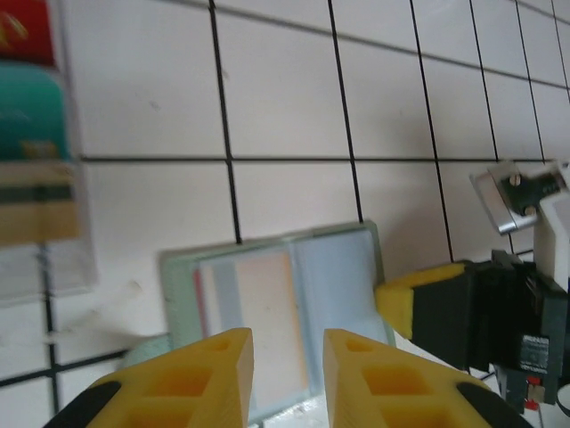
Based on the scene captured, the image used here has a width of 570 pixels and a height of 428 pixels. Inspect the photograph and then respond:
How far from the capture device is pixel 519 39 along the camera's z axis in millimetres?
422

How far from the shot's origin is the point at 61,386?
0.534 ft

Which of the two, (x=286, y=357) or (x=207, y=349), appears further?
(x=286, y=357)

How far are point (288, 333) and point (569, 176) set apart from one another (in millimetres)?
180

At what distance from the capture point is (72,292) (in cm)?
16.9

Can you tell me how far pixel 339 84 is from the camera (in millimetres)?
270

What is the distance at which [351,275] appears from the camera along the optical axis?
251 mm

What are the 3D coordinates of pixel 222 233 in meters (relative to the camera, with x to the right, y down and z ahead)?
(-0.036, 0.010, 0.210)

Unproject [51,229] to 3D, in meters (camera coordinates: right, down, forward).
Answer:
(-0.097, 0.006, 0.146)

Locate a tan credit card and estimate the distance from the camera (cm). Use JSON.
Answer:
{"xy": [265, 308], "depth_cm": 21.4}

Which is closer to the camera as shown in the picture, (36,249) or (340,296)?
(36,249)

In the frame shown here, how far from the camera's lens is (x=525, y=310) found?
18.9 centimetres

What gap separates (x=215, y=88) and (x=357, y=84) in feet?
0.397

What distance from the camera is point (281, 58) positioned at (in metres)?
0.246

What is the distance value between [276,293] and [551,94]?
0.463m

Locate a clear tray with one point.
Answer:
(76,259)

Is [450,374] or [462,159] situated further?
[462,159]

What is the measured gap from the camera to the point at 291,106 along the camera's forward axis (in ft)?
0.805

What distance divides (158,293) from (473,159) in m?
0.315
